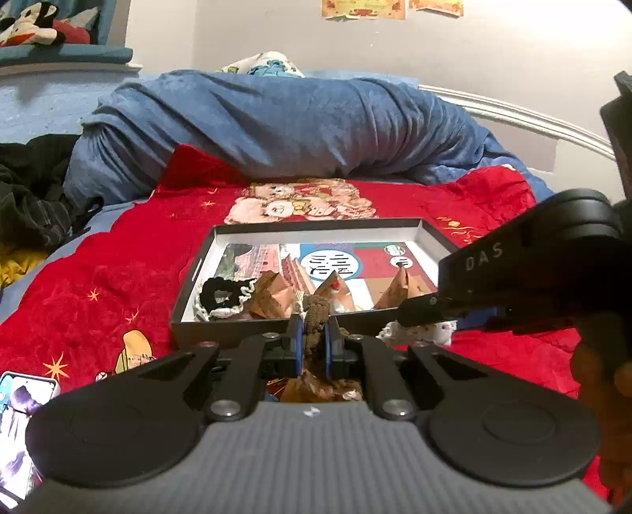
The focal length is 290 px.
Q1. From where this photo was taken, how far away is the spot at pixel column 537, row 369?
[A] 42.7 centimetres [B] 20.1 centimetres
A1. [B]

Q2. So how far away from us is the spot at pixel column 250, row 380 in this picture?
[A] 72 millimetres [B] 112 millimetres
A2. [A]

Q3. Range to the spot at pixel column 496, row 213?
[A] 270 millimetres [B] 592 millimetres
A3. [B]

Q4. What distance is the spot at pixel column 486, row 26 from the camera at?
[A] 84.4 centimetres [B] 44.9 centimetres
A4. [A]

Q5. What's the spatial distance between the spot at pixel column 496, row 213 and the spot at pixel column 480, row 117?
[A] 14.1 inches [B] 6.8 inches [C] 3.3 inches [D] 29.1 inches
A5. [D]

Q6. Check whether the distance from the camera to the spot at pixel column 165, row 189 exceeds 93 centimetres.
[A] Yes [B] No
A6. [B]

